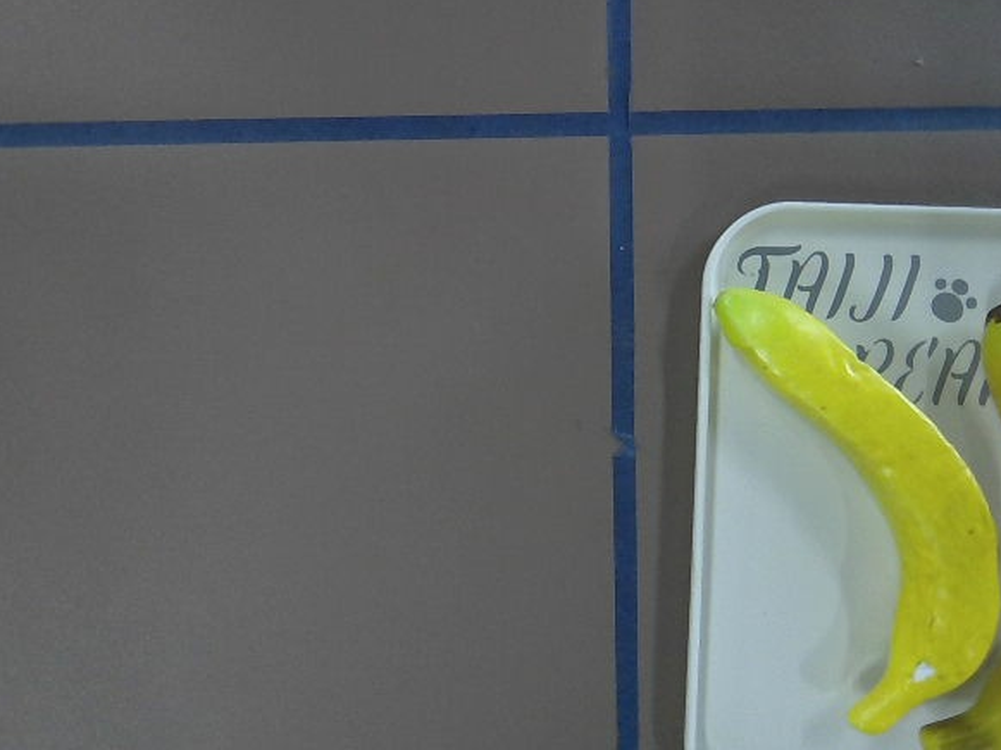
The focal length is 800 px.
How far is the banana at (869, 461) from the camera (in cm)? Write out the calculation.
Physical size ≈ 16.4 cm
Endpoints: (824, 325), (945, 691)
Size in the image = √((945 - 824)² + (691 - 325)²) = 385 px
Depth = focal length × physical size / size in the image = 800 × 16.4 / 385 = 34.1 cm
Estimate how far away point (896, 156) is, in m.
0.34
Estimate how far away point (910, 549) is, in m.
0.33
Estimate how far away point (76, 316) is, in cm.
34.0
